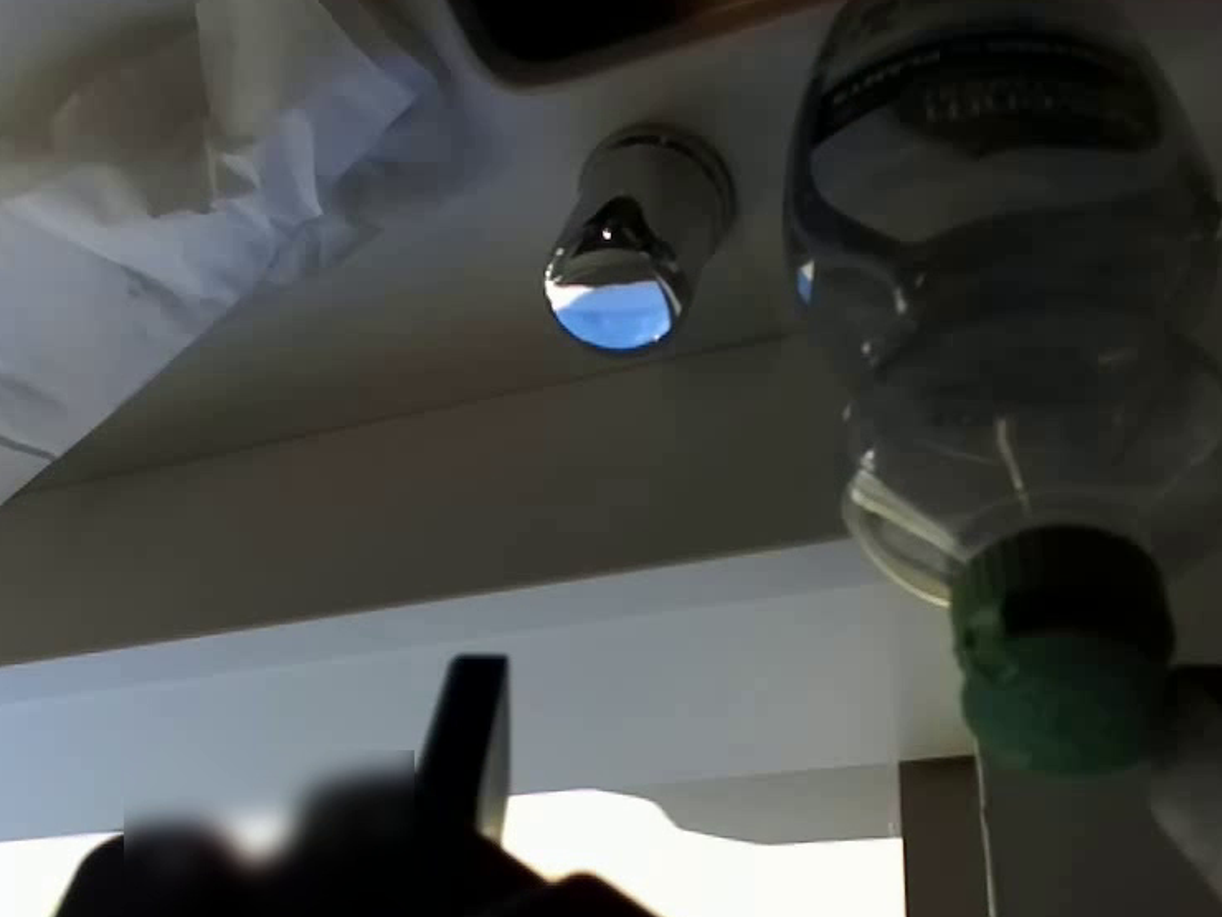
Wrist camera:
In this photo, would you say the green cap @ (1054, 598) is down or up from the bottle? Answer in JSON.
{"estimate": "down"}
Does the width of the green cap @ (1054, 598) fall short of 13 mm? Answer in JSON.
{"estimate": false}
